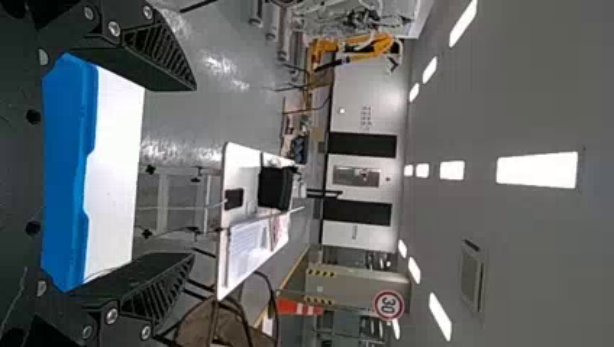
Compared with the spot at pixel (103, 217), is the spot at pixel (566, 266) closer to the camera? True or false?
False.

Find which of the spot at pixel (572, 315) and the spot at pixel (281, 142) lies farther from the camera.
The spot at pixel (281, 142) is the farther one.

0.88 feet: is the spot at pixel (84, 140) farther than that from the camera? True or false?
True.

How far is the spot at pixel (566, 266) located from the spot at pixel (572, 315)? I need it in feet.
Just about 1.1 feet.

Depth to the spot at pixel (306, 271), please. I need it in feet.
The spot at pixel (306, 271) sits about 25.5 feet away.

Checking: how far is the spot at pixel (131, 195) from my camera right now? I need it in feet.
Approximately 1.9 feet.

